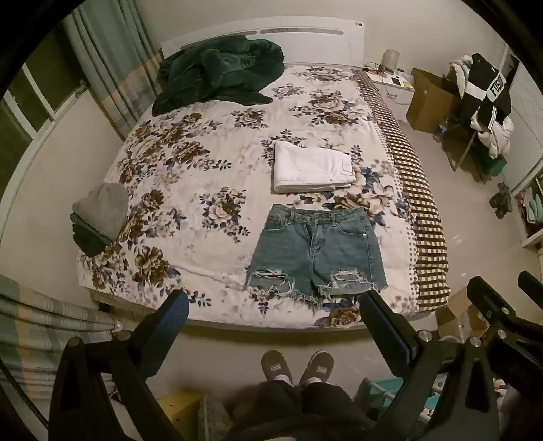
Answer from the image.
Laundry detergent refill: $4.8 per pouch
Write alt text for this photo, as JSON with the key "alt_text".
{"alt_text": "View from above of a bed with a flower-patterned cover, with denim shorts and folded cloth laid out on it and robot arms in the foreground."}

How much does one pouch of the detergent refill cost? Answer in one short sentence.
One pouch costs $4.8.

Estimate depth: the dark green blanket near [217, 71]. (Unit: inches) Leave out the unit.
42.5

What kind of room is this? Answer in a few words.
A bedroom

I'm trying to tell which is farther from the camera, the surface at [116, 138] or the floral bed near [190, 176].
surface at [116, 138]

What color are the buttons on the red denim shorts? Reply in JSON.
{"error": "The denim shorts are blue, not red, and the color of any buttons is not clear."}

